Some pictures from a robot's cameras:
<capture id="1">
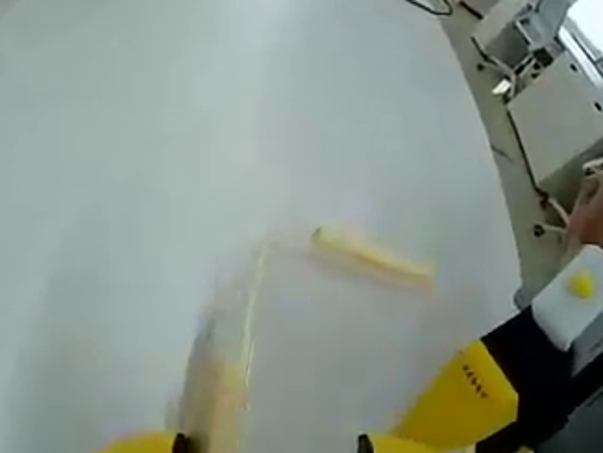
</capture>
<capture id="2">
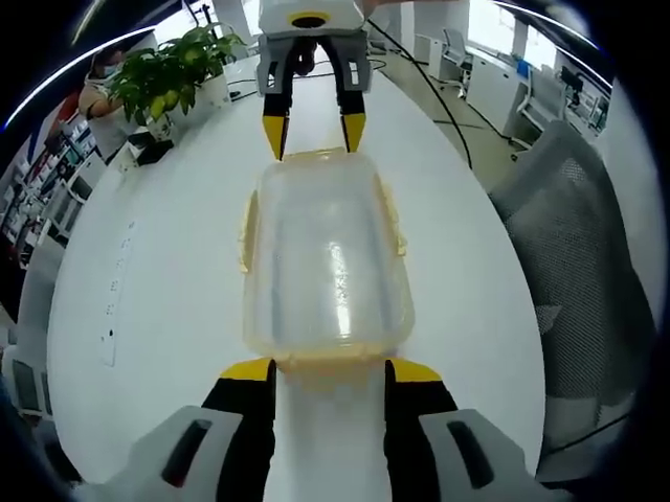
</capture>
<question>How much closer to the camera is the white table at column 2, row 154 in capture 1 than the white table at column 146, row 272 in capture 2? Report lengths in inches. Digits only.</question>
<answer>2.6</answer>
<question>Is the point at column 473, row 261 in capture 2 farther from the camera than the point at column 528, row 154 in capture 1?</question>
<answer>Nope.</answer>
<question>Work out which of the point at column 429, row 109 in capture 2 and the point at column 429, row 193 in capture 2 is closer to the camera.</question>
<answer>point at column 429, row 193 in capture 2</answer>
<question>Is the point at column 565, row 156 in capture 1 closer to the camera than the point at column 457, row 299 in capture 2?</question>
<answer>Nope.</answer>
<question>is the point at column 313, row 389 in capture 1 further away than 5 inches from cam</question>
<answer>Yep.</answer>
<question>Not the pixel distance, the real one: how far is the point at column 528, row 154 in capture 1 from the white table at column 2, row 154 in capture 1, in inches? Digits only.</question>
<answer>109.5</answer>
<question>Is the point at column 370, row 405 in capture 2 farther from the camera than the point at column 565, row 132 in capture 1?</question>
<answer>Nope.</answer>
